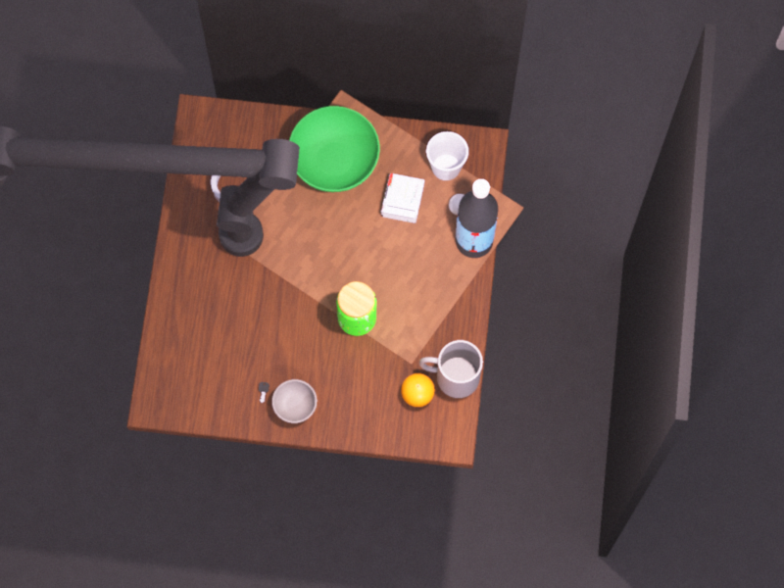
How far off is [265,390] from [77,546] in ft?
2.88

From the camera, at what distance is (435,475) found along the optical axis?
4.63 meters

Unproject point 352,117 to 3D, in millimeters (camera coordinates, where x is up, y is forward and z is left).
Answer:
(355, 4064, 80)

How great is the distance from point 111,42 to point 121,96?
14.5 centimetres

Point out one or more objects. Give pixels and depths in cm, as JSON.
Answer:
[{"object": "cup", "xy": [447, 155], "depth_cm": 408.2}, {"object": "bottle", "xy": [476, 221], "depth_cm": 383.3}]

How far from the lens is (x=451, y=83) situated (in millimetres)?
4558

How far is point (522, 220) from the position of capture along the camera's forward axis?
481.3cm

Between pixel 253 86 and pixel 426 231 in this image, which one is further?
pixel 253 86

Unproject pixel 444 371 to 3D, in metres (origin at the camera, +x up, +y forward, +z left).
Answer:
(-0.152, 3.948, -0.102)

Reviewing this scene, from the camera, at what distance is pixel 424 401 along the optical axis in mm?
3889

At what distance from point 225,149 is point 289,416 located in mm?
579

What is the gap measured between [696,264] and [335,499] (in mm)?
1436

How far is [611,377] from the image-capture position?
4.70 metres

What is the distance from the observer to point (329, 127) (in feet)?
13.40

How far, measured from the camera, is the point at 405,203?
158.36 inches

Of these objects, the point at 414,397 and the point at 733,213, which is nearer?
the point at 414,397

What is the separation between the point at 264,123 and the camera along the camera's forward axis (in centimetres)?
410.7
